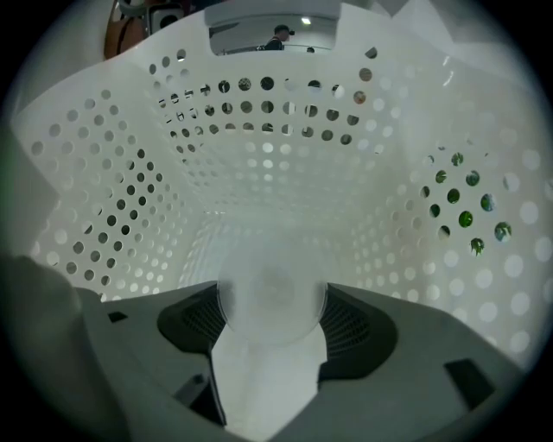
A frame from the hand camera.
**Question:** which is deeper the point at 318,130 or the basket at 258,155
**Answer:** the basket at 258,155

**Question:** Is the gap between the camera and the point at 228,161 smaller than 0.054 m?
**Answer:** no

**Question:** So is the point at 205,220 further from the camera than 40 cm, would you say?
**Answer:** no

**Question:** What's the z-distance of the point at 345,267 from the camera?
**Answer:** roughly 13.4 cm

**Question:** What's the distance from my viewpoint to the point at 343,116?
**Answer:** roughly 6.6 cm

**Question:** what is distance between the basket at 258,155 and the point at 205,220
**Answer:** roughly 12.1 cm

